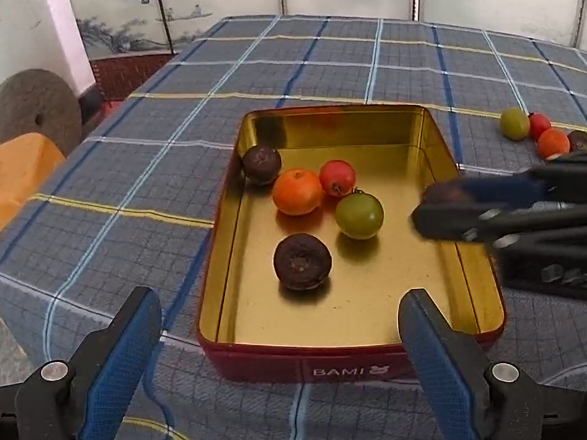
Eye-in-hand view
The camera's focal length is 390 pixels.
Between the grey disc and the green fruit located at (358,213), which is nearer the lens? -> the green fruit
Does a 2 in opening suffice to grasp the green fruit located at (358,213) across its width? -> yes
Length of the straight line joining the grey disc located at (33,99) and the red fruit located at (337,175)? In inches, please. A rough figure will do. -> about 61 in
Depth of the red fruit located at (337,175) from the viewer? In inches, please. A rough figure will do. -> about 13 in
